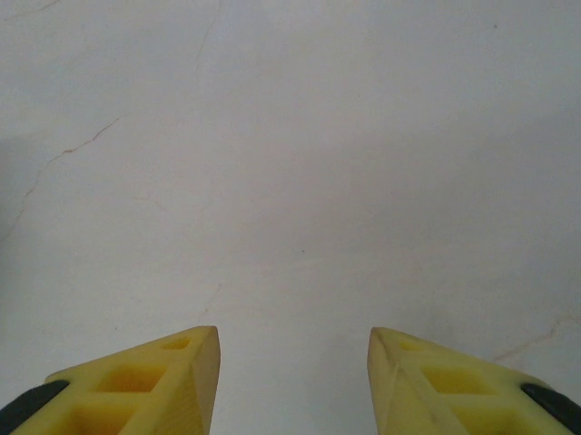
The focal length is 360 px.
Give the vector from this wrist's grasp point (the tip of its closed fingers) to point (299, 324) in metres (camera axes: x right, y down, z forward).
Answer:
(0.003, 0.015, 0.068)

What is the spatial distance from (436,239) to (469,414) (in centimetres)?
10.4

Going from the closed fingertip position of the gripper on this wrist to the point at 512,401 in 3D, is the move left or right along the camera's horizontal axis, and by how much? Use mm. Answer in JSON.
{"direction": "right", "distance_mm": 36}

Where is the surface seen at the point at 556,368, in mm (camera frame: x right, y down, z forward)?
(97, 55, 128)

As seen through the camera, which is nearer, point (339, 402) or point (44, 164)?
point (339, 402)

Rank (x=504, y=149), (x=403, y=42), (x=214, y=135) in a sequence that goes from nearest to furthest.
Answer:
(x=504, y=149) → (x=403, y=42) → (x=214, y=135)

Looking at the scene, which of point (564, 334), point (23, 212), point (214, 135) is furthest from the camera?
point (23, 212)

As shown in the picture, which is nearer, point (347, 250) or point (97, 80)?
point (347, 250)

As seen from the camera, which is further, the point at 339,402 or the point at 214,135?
the point at 214,135

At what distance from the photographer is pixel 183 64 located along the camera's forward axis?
239 mm

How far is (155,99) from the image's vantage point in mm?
237

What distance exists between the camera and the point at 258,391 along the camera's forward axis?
15.9 centimetres

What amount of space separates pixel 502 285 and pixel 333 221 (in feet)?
0.25

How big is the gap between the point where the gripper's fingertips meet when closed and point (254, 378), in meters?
0.08

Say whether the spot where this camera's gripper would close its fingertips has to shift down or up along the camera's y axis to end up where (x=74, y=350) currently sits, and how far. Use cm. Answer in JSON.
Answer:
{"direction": "down", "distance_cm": 4.0}

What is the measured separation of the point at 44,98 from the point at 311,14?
216 mm

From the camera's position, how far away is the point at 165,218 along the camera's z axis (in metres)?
0.20

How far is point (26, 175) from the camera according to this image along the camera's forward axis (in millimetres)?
256

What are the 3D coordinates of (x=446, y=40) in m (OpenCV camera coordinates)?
(0.081, -0.092, 0.183)

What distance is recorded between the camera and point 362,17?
0.20m

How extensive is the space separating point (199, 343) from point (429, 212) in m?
0.12

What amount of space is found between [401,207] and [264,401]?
107mm

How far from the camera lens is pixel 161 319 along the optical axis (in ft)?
0.61

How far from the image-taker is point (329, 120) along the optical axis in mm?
190

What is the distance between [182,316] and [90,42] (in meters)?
0.24

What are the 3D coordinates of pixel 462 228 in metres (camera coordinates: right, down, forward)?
(0.075, 0.005, 0.153)

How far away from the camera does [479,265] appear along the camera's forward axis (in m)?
0.15
